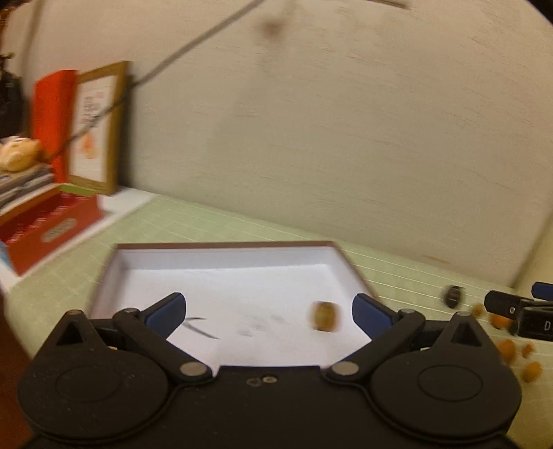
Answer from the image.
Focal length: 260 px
[request] The red open box seen at (52, 225) is how far from the dark fruit seen at (453, 296) (inches)? Round it.
[reply] Looks like 27 inches.
[request] How far into the scene is the spot at (95, 90), counting from the camera (inches)? Round it.
[reply] The depth is 19 inches.
[request] Estimate how far from the lens the spot at (358, 229) is. Answer in inches. Round it.
[reply] I'd estimate 19 inches.
[request] What depth would a depth sensor at the camera report for the red open box seen at (52, 225) (inches)? Round it.
[reply] Close to 13 inches.
[request] Checking: how far is the dark fruit seen at (453, 296) from my camera right now (inches)? Round it.
[reply] The depth is 13 inches.
[request] Which has more distance from the camera: the spot at (354, 340) or the spot at (321, 283)?
[reply] Probably the spot at (321, 283).
[request] Which is farther out, the spot at (337, 129) or the spot at (338, 313)?
[reply] Looks like the spot at (337, 129).
[request] So is the spot at (207, 266) further from the camera than 30 inches, would you say? Write 1 for yes and 0 for no.
[reply] 0
